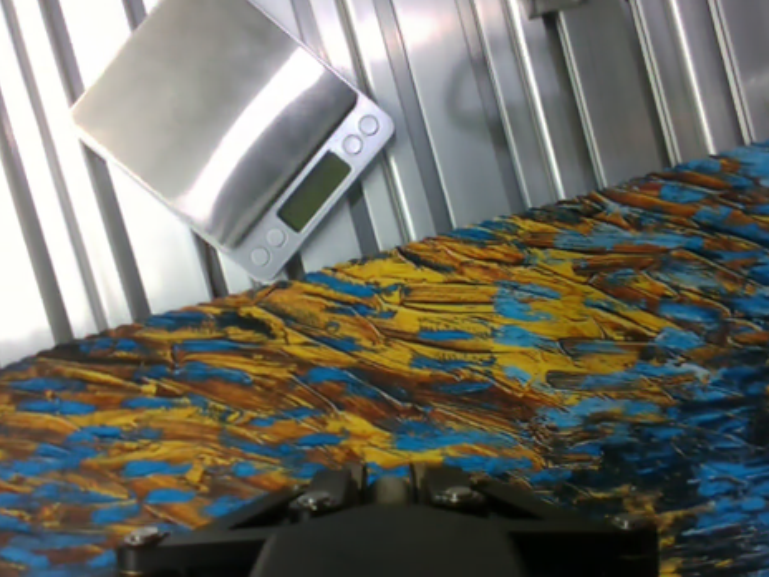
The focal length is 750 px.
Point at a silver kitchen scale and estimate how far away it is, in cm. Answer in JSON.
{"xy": [217, 111], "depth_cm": 35.6}
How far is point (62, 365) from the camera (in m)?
0.37
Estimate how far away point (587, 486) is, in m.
0.39
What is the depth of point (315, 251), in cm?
37.6
